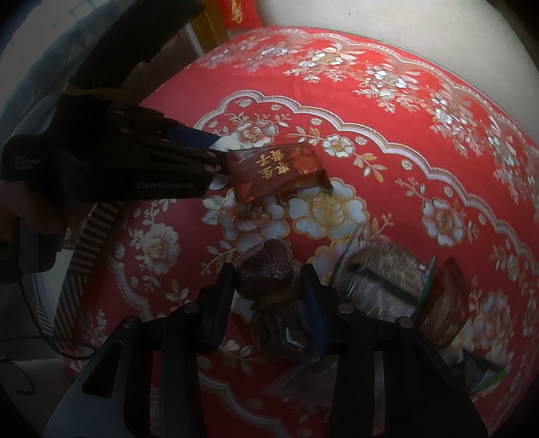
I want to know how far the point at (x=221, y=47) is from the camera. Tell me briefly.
Roughly 34.3 centimetres.
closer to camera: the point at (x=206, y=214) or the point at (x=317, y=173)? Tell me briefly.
Looks like the point at (x=317, y=173).
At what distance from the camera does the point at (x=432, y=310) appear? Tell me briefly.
Depth: 9.0 centimetres.
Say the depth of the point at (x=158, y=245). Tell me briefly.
Maybe 17.6 centimetres.
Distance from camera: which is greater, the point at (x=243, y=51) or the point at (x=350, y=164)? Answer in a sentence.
The more distant is the point at (x=243, y=51).
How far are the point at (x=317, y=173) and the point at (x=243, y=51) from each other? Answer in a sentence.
They're about 34.1 centimetres apart.
